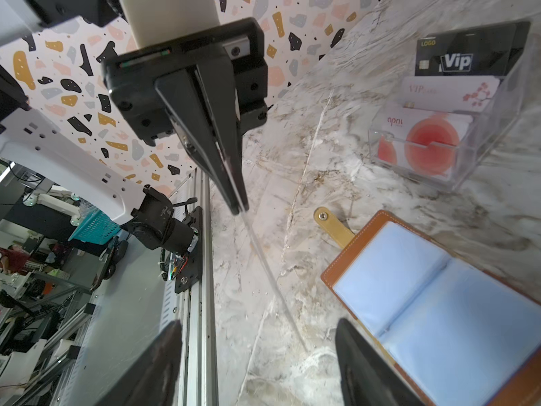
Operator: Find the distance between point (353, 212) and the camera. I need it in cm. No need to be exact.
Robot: 30
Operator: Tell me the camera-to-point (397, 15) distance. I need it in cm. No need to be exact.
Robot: 46
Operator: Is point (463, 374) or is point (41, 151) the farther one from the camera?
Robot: point (41, 151)
